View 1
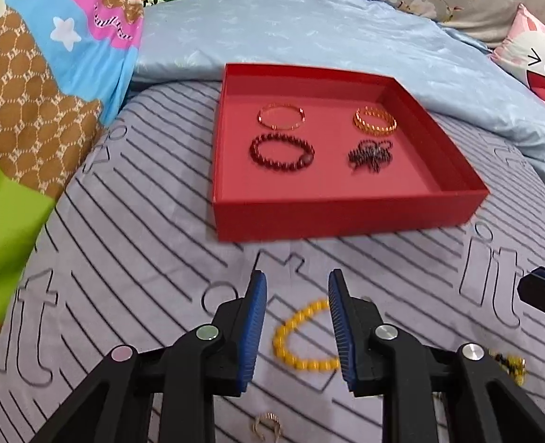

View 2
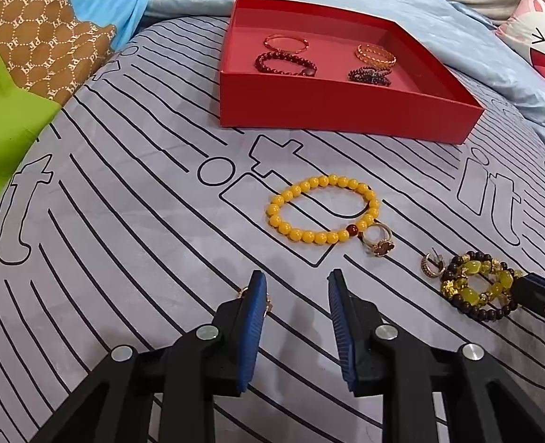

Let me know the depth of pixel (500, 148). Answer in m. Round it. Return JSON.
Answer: {"result_m": 0.27}
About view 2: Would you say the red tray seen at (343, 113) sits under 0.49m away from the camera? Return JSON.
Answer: {"result": true}
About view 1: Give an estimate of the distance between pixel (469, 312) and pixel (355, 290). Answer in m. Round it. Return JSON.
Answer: {"result_m": 0.11}
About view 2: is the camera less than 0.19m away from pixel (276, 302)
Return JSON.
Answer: {"result": true}
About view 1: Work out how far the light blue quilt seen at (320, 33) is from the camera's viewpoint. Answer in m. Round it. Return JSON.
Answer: {"result_m": 0.49}
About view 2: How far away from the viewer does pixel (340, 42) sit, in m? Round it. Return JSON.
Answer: {"result_m": 0.35}
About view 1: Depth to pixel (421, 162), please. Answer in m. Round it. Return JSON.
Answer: {"result_m": 0.31}
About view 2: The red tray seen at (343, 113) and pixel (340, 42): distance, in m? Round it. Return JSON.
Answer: {"result_m": 0.23}
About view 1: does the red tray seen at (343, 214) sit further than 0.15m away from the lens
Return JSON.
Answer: {"result": true}
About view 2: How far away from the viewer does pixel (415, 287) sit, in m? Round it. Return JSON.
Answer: {"result_m": 0.16}
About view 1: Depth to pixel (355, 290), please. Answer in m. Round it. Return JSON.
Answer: {"result_m": 0.21}
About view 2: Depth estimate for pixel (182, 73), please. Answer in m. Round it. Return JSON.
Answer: {"result_m": 0.26}
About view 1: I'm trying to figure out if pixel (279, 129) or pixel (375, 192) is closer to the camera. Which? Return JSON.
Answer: {"result": "pixel (375, 192)"}
